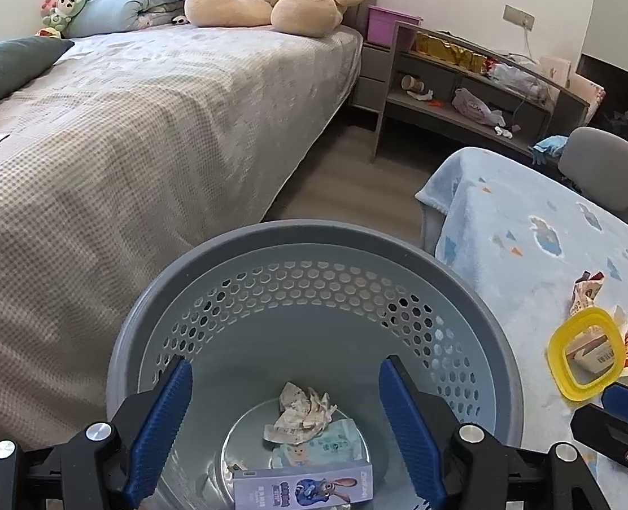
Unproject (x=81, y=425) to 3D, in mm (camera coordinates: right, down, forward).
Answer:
(-296, 214, 331)

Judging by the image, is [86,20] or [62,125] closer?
[62,125]

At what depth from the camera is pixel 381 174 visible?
133.7cm

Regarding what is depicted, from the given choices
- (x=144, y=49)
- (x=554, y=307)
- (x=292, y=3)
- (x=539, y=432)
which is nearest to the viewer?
(x=539, y=432)

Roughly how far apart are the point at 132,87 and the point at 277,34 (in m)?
0.71

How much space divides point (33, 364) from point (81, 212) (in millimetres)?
172

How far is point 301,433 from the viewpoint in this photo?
1.201 ft

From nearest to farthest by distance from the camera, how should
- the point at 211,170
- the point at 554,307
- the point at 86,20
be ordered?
the point at 554,307 < the point at 211,170 < the point at 86,20

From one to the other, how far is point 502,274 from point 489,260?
0.78 inches

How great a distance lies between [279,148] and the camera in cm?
83.1

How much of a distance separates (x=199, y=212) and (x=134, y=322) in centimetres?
39.4

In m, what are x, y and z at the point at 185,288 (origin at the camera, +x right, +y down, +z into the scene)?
(-0.093, 0.023, 0.239)

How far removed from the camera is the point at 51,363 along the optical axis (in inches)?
11.31

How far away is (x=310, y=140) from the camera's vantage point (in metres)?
1.06

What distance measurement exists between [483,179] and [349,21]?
1342 mm

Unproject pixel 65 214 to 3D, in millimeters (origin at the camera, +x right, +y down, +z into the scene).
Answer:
(-252, -48, 289)

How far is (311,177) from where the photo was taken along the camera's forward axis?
124.1cm

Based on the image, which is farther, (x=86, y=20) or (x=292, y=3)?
(x=86, y=20)

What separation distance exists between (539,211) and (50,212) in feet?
2.05

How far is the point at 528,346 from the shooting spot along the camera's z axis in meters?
0.26

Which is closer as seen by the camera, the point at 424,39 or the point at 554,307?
the point at 554,307

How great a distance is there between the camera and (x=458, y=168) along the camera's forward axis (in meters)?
0.54

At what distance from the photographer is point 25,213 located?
24.0cm
